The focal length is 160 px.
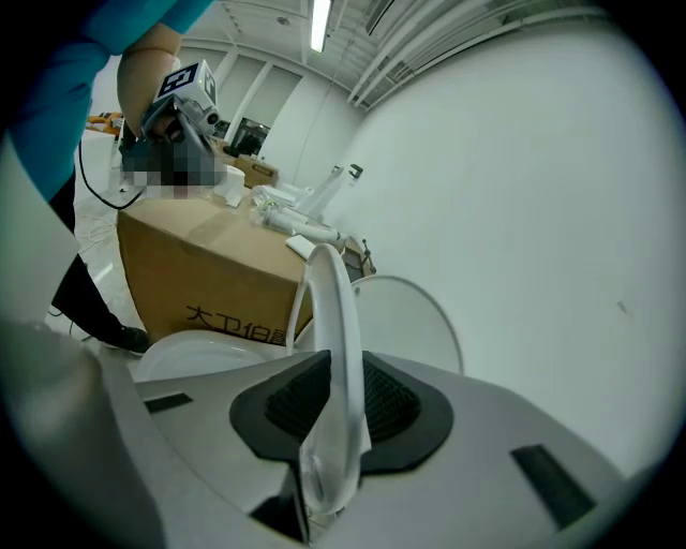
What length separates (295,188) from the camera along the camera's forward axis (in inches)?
102.48

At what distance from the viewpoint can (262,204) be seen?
569 millimetres

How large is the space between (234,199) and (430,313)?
27.26 inches

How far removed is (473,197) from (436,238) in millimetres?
175

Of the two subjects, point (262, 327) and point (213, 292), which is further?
point (262, 327)

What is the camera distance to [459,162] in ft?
1.522

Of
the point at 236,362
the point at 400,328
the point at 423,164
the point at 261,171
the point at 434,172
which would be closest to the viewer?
the point at 400,328

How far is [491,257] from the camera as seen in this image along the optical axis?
310 mm

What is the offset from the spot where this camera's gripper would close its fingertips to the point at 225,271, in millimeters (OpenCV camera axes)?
(-254, -53, 196)

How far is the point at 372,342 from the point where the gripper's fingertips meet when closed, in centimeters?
15.2

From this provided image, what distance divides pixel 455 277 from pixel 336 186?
2.592 ft

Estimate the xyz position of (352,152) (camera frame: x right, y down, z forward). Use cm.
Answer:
(10.3, -189.3, 222.0)

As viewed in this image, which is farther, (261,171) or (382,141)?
(261,171)

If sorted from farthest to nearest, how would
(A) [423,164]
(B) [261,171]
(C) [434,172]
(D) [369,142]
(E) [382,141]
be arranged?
(B) [261,171] → (D) [369,142] → (E) [382,141] → (A) [423,164] → (C) [434,172]

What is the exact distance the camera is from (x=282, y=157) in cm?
296.7

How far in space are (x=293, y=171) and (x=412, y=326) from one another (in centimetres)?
395.3

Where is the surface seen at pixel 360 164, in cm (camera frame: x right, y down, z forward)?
(16.4, -116.6, 155.9)

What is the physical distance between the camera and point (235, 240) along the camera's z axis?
1.149 feet

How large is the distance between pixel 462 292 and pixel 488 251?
122 mm

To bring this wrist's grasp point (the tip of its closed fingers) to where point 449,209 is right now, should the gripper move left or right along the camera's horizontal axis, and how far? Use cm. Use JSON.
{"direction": "right", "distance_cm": 35.2}

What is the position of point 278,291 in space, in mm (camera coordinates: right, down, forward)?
(-158, 45, 359)

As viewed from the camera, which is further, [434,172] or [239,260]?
[434,172]

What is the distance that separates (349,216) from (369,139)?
1329 mm

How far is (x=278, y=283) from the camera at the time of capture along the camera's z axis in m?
0.347

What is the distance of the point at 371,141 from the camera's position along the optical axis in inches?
62.29

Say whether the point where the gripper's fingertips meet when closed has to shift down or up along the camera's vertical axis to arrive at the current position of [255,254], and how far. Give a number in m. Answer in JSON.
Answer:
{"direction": "up", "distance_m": 0.094}

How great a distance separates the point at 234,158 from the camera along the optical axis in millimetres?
2425
